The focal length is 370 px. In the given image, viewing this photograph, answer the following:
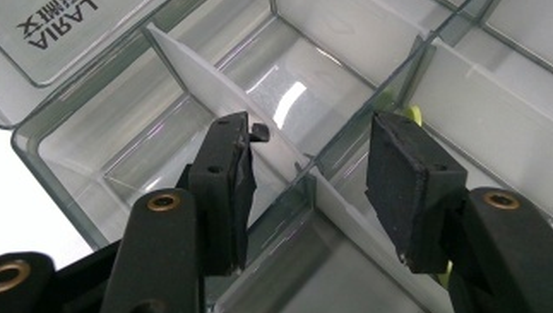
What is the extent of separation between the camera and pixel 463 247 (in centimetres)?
6.6

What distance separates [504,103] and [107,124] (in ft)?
0.443

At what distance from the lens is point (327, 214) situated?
0.394 feet

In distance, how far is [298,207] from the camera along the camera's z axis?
117 mm

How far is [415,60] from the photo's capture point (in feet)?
0.330

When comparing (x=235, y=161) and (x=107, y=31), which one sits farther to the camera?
(x=107, y=31)

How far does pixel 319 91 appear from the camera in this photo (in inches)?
5.53

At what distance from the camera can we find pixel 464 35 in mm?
139

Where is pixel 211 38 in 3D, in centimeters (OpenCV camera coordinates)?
(-2.7, -4.9, 15.2)

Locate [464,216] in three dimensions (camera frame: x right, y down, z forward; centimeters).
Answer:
(3.4, 1.1, 6.6)

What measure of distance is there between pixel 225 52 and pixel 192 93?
0.078ft

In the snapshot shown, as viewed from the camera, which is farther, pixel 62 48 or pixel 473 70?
pixel 62 48

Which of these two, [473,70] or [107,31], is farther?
[107,31]

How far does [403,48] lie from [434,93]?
17 millimetres

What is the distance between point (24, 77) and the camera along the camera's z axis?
0.520ft

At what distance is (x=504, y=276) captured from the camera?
51 millimetres

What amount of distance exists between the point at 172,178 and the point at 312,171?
70mm

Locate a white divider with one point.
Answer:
(206, 81)
